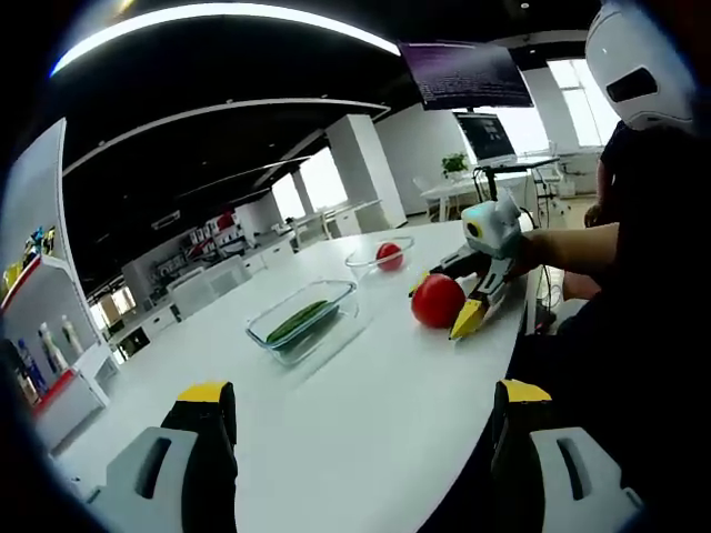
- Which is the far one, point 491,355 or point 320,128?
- That would be point 320,128.
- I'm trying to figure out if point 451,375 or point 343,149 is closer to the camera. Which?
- It's point 451,375.
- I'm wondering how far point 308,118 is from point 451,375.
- roughly 4.64 m
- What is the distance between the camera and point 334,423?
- Somewhere near 0.21 m.
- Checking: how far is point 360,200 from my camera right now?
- Close to 4.35 m.
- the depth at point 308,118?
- About 3.62 m.
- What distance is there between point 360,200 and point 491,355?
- About 4.37 m, straight-line.
